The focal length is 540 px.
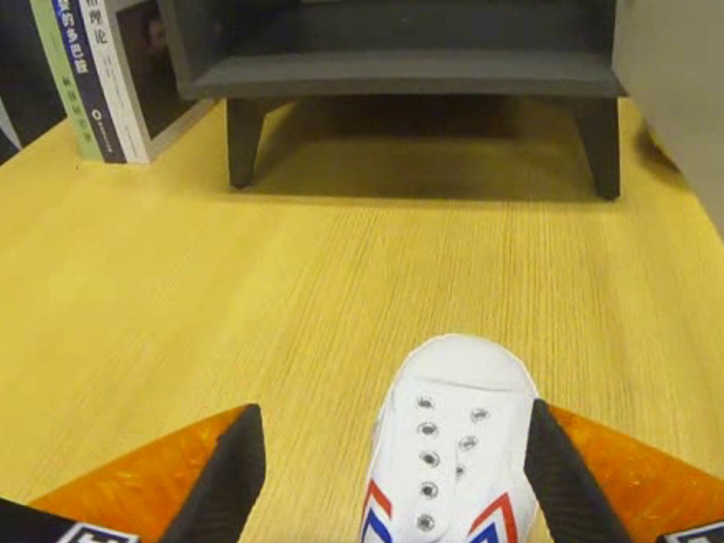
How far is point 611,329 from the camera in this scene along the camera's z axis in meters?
0.28

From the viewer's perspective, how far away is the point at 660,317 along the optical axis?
0.28 m

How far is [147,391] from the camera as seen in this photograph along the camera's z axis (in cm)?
28.5

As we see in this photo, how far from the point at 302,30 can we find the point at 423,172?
194mm

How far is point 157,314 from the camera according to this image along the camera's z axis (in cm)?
32.8

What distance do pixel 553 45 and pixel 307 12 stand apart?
0.927 feet

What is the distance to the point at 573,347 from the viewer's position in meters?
0.27

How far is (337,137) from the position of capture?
0.47 m

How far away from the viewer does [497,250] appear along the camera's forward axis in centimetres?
33.7

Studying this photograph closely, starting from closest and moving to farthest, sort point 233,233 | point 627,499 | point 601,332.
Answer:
point 627,499
point 601,332
point 233,233

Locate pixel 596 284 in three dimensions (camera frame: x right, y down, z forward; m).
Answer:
(0.139, 0.012, 0.303)

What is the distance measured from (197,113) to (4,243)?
9.95 inches

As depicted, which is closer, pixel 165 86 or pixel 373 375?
pixel 373 375

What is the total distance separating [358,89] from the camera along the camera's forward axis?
0.33 meters

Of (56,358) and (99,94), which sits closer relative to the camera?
(56,358)

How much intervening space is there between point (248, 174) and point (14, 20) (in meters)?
0.60

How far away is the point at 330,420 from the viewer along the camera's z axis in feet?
0.85

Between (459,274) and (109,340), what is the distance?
22.4cm

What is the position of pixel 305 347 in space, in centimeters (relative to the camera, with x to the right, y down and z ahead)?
(-3.1, 4.9, 29.6)

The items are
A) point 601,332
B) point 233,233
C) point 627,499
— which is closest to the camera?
point 627,499

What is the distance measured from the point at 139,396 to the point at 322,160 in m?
0.27

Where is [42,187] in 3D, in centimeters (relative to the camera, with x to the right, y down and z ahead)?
(-32.3, -8.5, 47.0)
